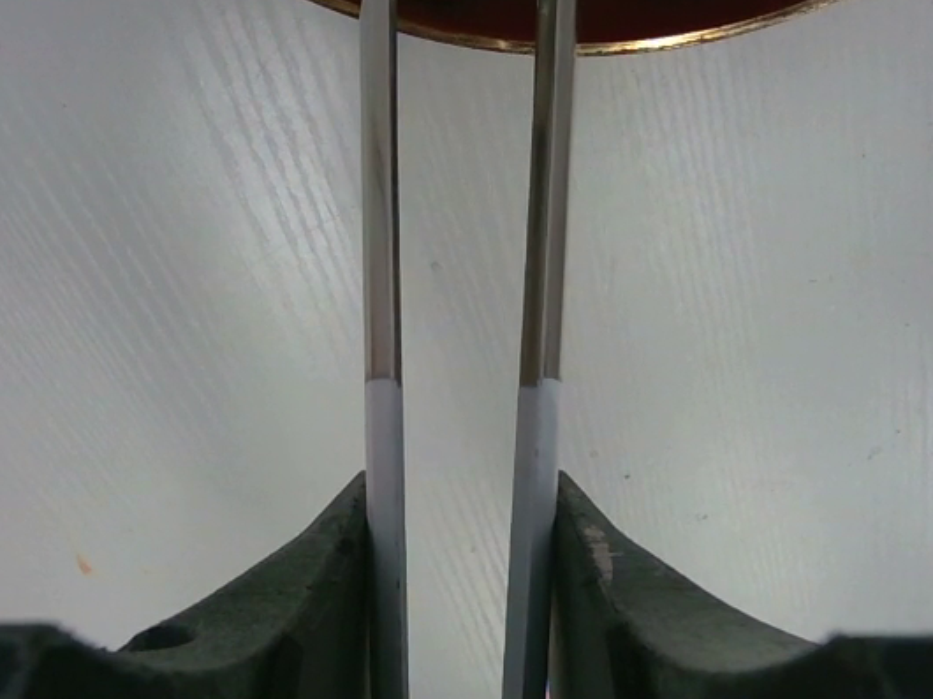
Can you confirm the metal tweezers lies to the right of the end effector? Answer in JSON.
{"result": true}
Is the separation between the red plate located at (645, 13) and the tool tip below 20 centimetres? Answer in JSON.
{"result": true}
